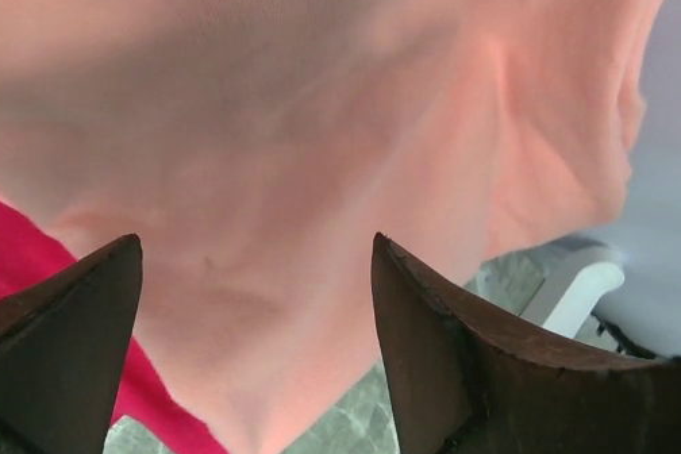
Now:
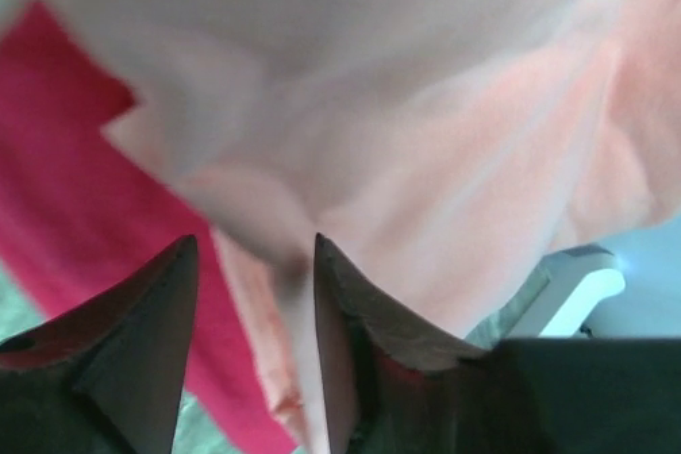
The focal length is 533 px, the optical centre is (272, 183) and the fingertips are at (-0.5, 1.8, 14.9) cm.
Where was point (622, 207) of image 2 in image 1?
[559, 202]
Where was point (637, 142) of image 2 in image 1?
[546, 136]
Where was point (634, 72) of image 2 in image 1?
[517, 64]
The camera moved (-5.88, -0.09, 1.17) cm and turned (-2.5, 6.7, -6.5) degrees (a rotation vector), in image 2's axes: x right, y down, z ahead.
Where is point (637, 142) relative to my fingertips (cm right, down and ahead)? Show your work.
Match in image 1: (546, 136)
Lens distortion: small
Corrected for the turn = (546, 136) rotated by (2.5, -6.7, 6.5) degrees = (477, 142)
Parallax in x = 477 - 637 = -160 px
Pixels from centre = 477 - 272 = 205 px
Depth = (focal length * move right - pixels from centre * move ahead) / parallax = (533 * (-5.88) - 205 * 1.17) / (-160) = (-3134.04 - 239.85) / (-160) = -3373.89 / (-160) = 21.1 cm
Right of the camera: about 14.6 cm
Down from the camera: about -1.7 cm
Offset = (right, down, depth) - fingertips = (14.6, -1.7, 21.1) - (-0.5, 1.8, 14.9) = (15.1, -3.5, 6.2) cm
Between the fingers? no
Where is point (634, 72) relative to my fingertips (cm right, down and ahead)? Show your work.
Match in image 1: (517, 64)
Lens distortion: small
Corrected for the turn = (517, 64) rotated by (2.5, -6.7, 6.5) degrees = (460, 70)
Parallax in x = 460 - 634 = -174 px
Pixels from centre = 460 - 272 = 188 px
Depth = (focal length * move right - pixels from centre * move ahead) / parallax = (533 * (-5.88) - 188 * 1.17) / (-174) = (-3134.04 - 219.96) / (-174) = -3354 / (-174) = 19.3 cm
Right of the camera: about 13.3 cm
Down from the camera: about -4.1 cm
Offset = (right, down, depth) - fingertips = (13.3, -4.1, 19.3) - (-0.5, 1.8, 14.9) = (13.8, -5.9, 4.4) cm
Between the fingers? no
